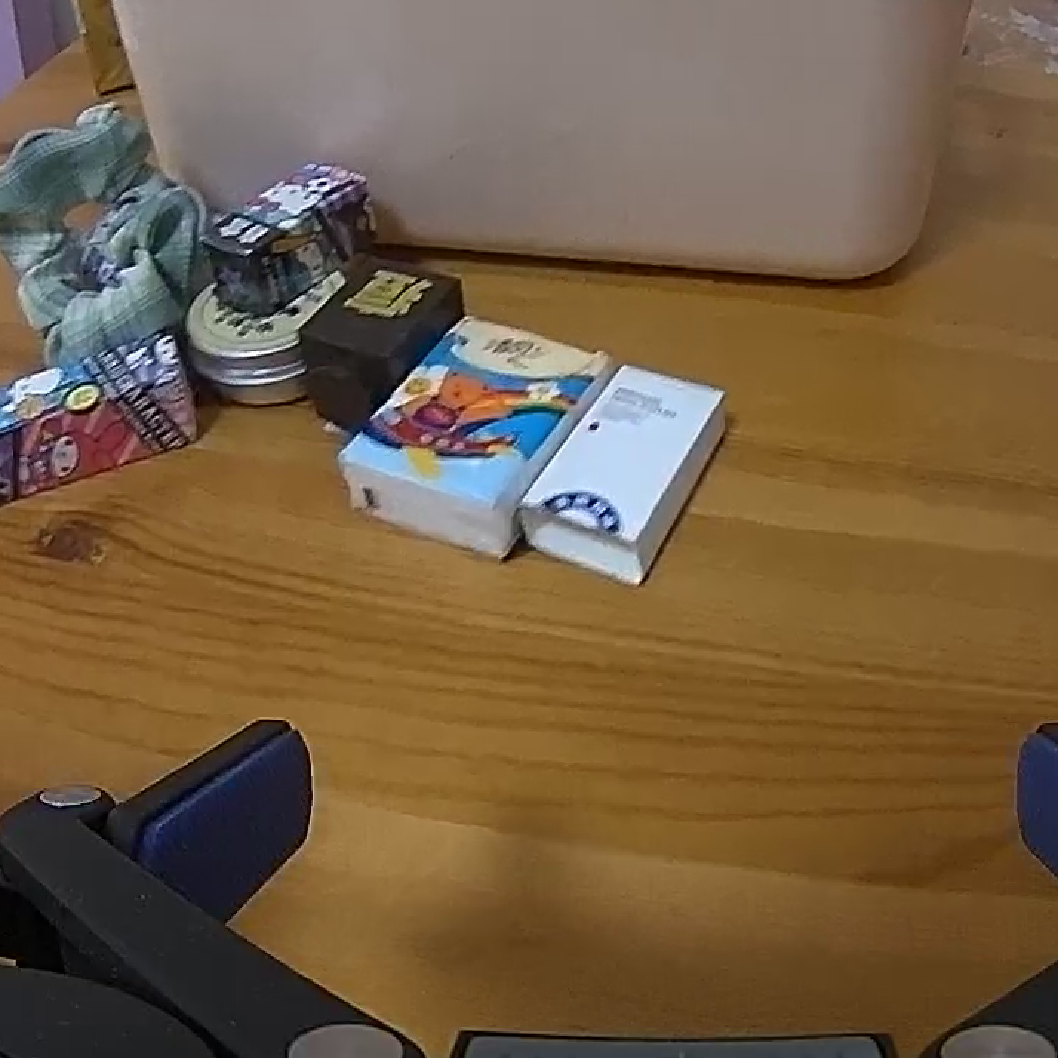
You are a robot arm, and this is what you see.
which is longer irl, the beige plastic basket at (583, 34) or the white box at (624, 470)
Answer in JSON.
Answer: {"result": "beige plastic basket"}
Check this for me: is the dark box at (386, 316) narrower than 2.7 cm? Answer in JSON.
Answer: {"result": false}
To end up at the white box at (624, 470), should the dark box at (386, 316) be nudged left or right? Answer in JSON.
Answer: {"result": "right"}
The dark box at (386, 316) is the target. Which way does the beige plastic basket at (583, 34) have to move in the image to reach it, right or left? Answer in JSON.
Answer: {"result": "left"}
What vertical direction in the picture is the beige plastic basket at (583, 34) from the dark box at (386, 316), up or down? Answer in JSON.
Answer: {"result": "up"}
